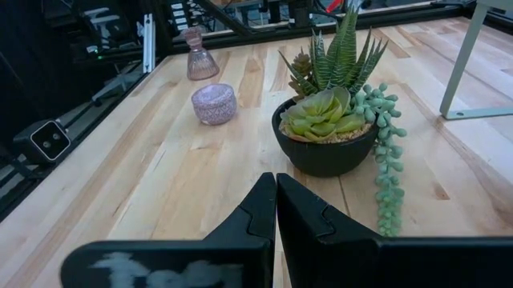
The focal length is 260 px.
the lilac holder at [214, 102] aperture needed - 5.9 cm.
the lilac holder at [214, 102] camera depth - 35.0 cm.
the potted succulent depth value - 21.7 cm.
